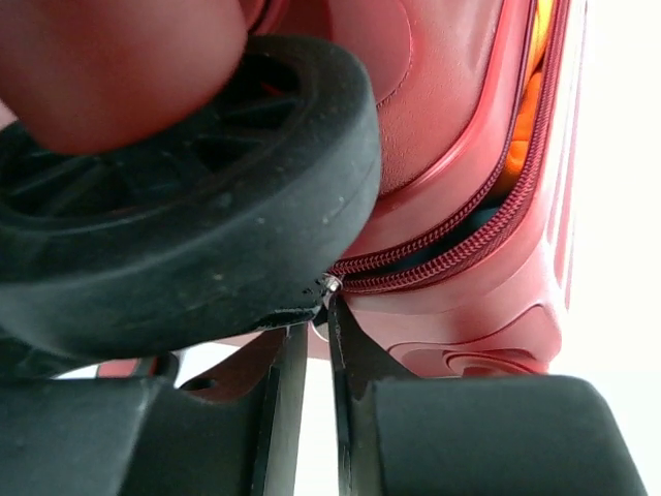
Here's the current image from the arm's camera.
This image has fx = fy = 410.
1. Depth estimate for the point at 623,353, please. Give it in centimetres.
19.7
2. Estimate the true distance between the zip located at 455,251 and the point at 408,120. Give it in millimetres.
40
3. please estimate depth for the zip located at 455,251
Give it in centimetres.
11.7
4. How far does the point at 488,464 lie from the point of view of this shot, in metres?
0.029
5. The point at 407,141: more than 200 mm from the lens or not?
No.
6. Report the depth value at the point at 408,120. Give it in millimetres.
100
